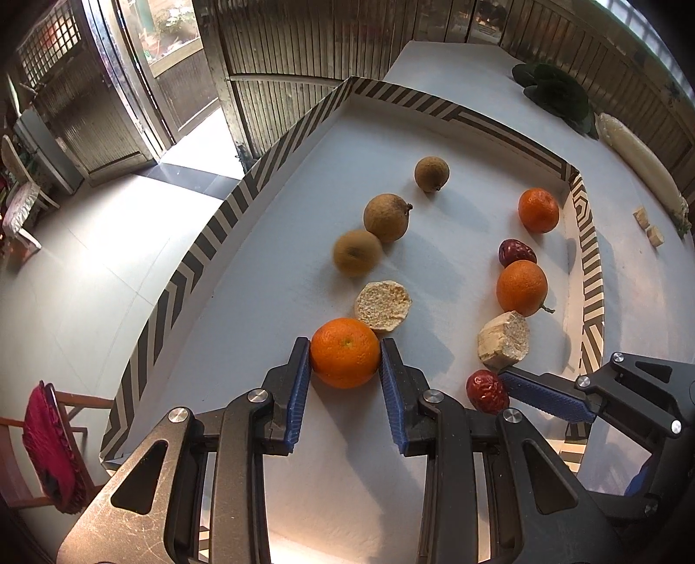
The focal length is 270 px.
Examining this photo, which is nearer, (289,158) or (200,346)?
(200,346)

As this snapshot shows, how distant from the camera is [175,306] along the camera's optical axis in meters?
0.114

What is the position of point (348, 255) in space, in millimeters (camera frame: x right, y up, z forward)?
(2, 14, 135)

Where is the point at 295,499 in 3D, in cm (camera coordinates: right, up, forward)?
(-2.5, -10.9, 10.1)

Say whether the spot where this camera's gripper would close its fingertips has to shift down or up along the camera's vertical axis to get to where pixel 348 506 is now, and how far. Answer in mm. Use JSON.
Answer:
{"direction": "down", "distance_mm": 78}

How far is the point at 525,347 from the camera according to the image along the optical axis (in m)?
0.116

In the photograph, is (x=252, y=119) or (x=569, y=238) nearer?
(x=569, y=238)

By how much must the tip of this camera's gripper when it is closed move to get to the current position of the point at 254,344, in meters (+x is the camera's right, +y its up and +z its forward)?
(-0.047, 0.003, 0.002)

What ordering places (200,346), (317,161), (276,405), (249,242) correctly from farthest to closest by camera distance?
(317,161) > (249,242) > (200,346) > (276,405)

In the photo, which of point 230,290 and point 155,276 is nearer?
point 230,290

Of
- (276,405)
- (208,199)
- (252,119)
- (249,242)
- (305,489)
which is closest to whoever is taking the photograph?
(276,405)

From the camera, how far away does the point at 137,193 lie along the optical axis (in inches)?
47.67

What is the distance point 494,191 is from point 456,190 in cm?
3.6

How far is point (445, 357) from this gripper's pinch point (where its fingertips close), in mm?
54

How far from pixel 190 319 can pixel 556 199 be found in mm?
301

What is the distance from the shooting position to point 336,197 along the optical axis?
6.68 inches

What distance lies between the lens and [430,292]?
146 millimetres

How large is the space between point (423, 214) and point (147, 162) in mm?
1903

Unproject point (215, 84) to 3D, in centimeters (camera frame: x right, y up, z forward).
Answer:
(-49.2, 76.3, 72.3)

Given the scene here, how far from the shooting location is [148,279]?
39.09 inches

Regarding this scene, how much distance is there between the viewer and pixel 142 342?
9.7 cm

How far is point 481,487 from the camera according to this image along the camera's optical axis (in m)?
0.108

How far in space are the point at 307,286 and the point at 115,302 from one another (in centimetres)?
135.0

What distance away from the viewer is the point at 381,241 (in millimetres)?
157

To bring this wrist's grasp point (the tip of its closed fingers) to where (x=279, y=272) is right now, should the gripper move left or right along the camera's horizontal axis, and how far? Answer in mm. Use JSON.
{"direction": "left", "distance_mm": 36}

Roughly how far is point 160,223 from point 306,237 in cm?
136.2

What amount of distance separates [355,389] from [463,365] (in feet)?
0.196
